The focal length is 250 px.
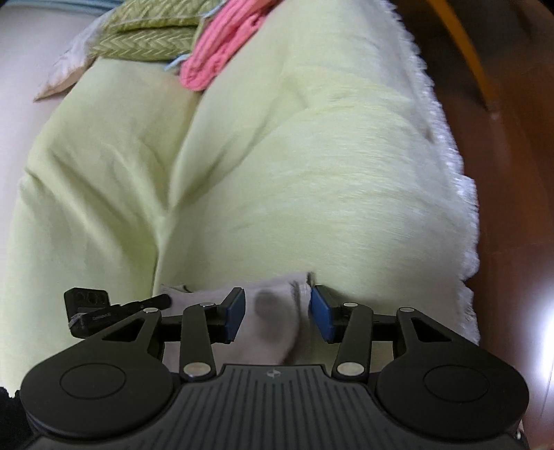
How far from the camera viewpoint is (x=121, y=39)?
50.3 centimetres

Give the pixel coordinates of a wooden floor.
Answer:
(501,172)

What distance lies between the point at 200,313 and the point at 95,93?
74.1 centimetres

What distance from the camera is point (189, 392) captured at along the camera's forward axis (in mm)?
46

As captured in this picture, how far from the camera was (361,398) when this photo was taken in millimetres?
44

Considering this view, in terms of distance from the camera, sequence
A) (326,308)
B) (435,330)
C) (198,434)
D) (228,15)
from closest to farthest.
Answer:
(198,434), (435,330), (326,308), (228,15)

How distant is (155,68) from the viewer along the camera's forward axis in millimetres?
598

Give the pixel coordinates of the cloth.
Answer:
[270, 322]

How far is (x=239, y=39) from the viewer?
0.478 m

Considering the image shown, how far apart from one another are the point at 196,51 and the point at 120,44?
262 millimetres

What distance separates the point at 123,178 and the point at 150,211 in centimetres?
10.9

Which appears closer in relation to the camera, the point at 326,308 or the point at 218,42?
the point at 326,308

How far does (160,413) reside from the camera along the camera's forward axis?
0.130 feet

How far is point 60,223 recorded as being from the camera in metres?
0.447

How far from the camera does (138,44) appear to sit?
0.531m

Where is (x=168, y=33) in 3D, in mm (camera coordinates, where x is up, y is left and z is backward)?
(573, 301, -531)

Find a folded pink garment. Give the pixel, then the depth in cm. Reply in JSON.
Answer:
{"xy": [221, 48], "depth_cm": 52.1}

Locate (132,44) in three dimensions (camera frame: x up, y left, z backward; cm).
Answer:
(55.7, 41.4, -52.4)

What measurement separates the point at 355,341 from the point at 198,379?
46 mm
